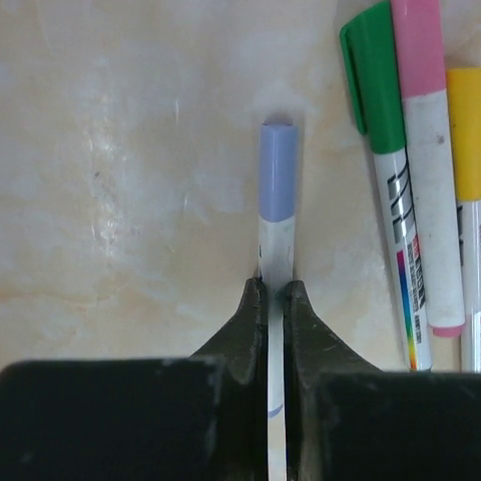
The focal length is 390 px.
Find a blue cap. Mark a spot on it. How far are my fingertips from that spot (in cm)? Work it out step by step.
Where the fingertips would meet: pixel (280, 291), depth ≈ 14.9 cm
Blue cap: pixel (278, 137), depth ≈ 12.2 cm
Forward = object depth − fingertip depth = 12.2 − 14.9 = -2.7 cm
Right of the fingertips ≈ -0.1 cm
Down from the fingertips ≈ -5.1 cm
Distance = √(forward² + right² + down²) = √((-2.7)² + (-0.1)² + (-5.1)²) = 5.8 cm
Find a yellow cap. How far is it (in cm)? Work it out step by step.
Location: (467, 84)
Opposite edges: (467, 68), (474, 199)
Apparent span = √((474 − 467)² + (199 − 68)²) = 131 px
Actual span ≈ 4.1 cm
Distance = focal length × actual span / apparent span = 390 × 4.1 / 131 = 12.2 cm
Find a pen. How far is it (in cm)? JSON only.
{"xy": [367, 35], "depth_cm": 10.8}
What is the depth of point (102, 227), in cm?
14.4
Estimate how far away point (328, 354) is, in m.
0.081
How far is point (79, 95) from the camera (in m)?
0.124
